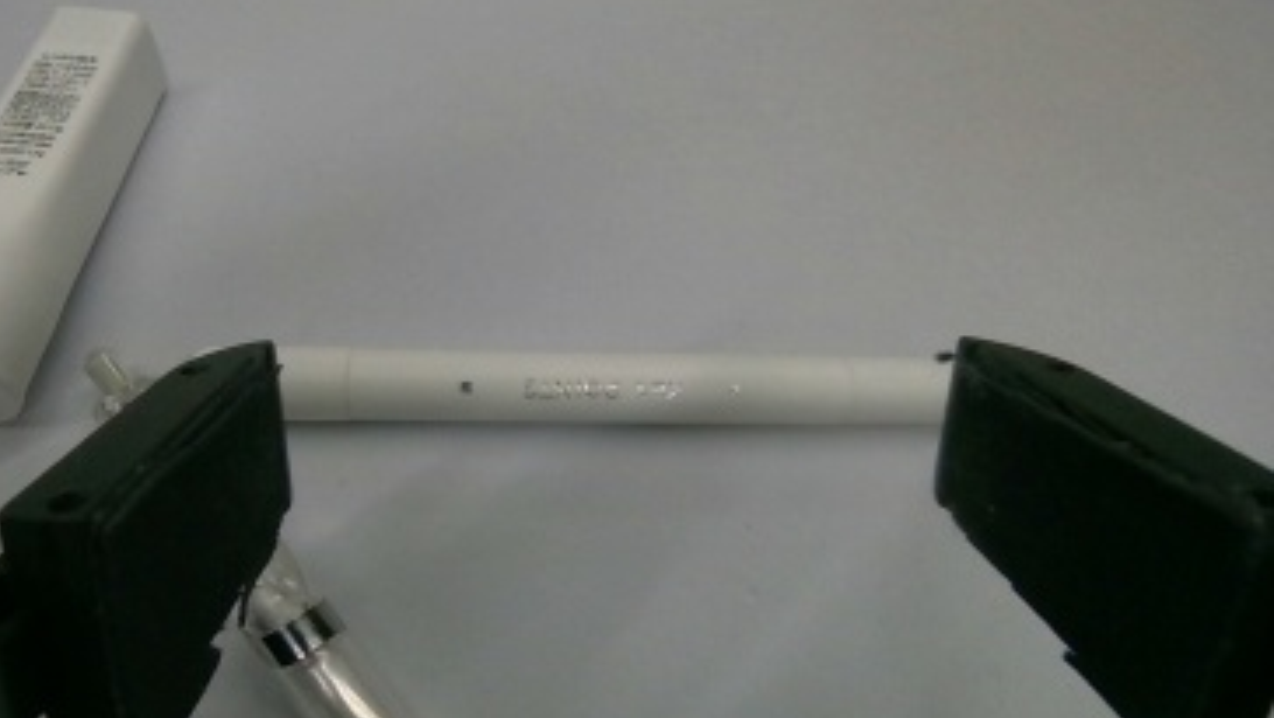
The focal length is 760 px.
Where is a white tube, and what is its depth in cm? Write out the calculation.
Location: (390, 387)
Opposite edges: (614, 420), (616, 354)
Size in the image = √((616 − 614)² + (420 − 354)²) = 66 px
Actual size ≈ 1.2 cm
Depth = focal length × actual size / size in the image = 760 × 1.2 / 66 = 13.8 cm
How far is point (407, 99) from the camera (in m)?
0.183
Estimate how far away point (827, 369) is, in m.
0.144
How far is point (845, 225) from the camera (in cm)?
17.5
